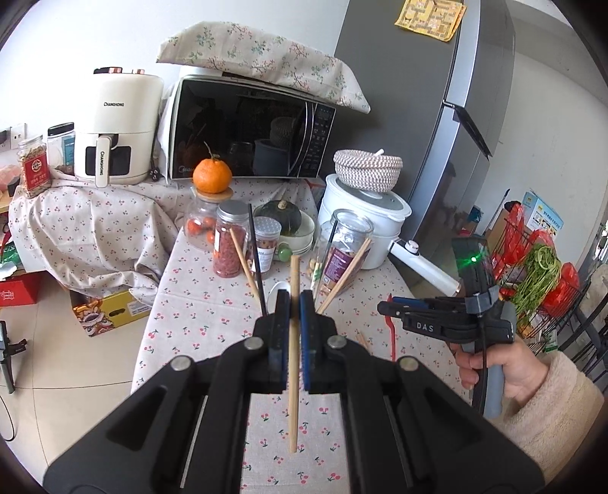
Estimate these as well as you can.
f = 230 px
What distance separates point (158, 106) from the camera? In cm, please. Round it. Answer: 45 cm
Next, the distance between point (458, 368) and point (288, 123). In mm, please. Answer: 723 mm
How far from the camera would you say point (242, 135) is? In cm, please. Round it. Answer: 53 cm
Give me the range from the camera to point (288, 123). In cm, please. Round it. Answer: 57 cm
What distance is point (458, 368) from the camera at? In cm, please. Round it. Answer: 35 cm
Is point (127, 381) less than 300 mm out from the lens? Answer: No
